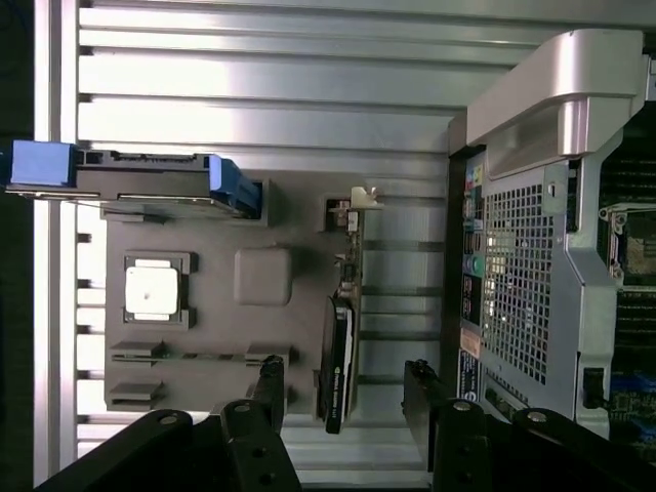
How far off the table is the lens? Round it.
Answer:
35 cm
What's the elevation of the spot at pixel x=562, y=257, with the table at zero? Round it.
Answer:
15 cm
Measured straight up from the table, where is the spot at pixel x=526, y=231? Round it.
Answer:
11 cm
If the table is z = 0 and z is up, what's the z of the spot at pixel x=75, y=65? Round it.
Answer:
0 cm
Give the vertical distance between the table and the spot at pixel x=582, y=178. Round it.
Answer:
15 cm
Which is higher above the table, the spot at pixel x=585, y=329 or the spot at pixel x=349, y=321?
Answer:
The spot at pixel x=585, y=329
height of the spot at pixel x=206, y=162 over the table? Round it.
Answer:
16 cm
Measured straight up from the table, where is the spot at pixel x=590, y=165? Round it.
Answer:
15 cm
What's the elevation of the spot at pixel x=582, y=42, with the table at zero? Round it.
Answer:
17 cm
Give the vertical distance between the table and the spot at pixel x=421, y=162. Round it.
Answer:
0 cm
